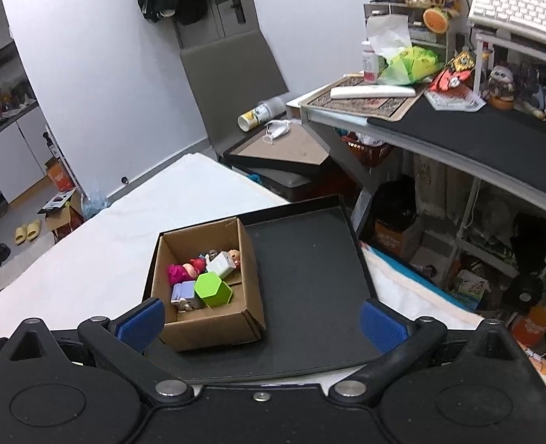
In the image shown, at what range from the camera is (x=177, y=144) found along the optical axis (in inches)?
74.49

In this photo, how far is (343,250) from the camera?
0.561m

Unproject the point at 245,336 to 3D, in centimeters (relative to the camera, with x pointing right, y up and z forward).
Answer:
(-4.1, -17.1, 43.1)

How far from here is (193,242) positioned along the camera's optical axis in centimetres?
55.1

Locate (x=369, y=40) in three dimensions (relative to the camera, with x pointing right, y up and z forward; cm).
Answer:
(20.0, 37.2, 52.2)

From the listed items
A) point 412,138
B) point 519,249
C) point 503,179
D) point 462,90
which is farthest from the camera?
point 519,249

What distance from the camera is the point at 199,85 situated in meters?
0.972

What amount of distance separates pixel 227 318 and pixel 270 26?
111.5cm

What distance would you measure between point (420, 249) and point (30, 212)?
2.749 meters

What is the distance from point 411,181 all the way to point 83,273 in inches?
40.71

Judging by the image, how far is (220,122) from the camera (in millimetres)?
1044

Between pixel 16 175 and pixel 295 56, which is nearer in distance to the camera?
pixel 295 56

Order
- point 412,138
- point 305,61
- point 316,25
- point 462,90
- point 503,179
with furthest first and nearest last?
point 305,61, point 316,25, point 462,90, point 412,138, point 503,179

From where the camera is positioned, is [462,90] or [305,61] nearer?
[462,90]

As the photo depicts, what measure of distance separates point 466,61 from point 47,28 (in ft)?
5.956

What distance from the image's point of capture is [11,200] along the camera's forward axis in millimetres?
2091

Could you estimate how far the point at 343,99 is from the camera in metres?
0.537

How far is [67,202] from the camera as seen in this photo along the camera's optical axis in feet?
4.949

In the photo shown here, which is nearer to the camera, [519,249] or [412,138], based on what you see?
[412,138]

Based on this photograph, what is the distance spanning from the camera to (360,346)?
0.422m

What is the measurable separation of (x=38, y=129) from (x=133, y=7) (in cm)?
157.8

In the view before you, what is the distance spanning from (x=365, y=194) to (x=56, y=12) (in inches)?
69.59

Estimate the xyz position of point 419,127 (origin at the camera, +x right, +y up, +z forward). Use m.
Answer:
(0.232, 0.149, 0.423)
